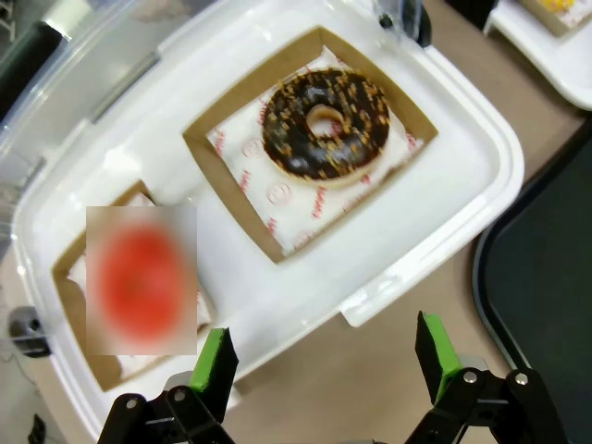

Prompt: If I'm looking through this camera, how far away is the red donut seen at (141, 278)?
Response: 23.0 cm.

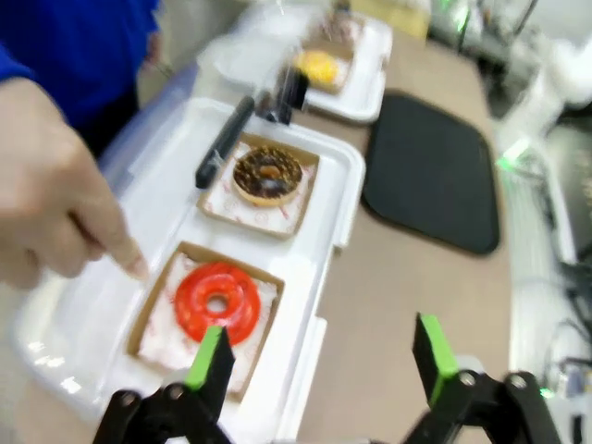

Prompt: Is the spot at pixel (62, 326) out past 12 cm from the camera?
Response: Yep.

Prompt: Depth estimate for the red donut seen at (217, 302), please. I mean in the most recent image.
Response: 35.4 cm.

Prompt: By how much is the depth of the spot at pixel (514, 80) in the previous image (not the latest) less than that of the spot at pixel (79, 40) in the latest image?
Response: 17.4 cm.

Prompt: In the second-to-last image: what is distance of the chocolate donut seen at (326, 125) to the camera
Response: 23.9 cm.

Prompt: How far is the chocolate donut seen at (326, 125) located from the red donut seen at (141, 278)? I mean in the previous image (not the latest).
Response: 17.8 cm.

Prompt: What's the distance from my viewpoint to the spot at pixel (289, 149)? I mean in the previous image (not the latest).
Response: 21.9 cm.

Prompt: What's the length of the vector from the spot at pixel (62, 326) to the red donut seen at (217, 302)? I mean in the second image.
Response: 19.2 cm.

